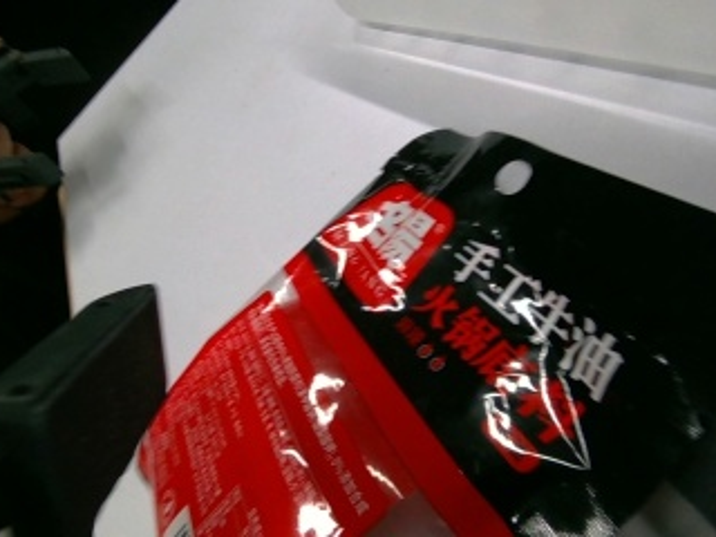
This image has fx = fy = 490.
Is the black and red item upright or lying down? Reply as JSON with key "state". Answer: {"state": "lying down"}
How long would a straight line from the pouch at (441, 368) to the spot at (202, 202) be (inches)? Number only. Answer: 7.0
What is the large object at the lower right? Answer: Hot pot base packet
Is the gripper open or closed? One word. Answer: Open
